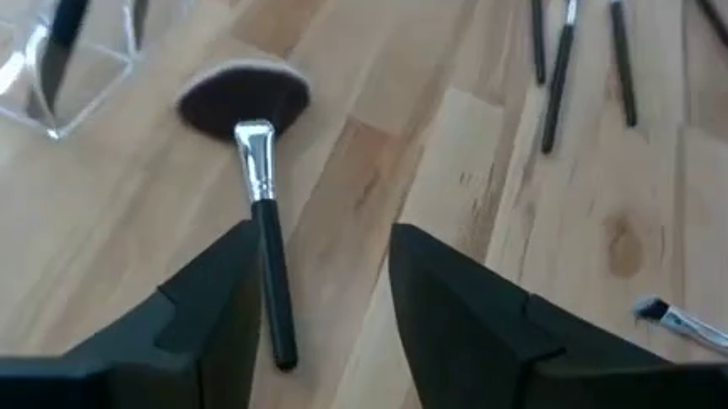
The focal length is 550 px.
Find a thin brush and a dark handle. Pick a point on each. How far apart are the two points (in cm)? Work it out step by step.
Thin brush: at (651, 310), depth ≈ 25.0 cm
Dark handle: at (280, 308), depth ≈ 22.8 cm
Offset in the image plane ≈ 17.2 cm
Depth offset = 25.0 − 22.8 = 2.2 cm
Total distance = √(offset in the image plane² + depth offset²) = √(17.2² + 2.2²) = 17.3 cm
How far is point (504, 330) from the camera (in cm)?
6.6
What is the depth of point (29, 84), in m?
0.277
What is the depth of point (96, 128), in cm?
26.8
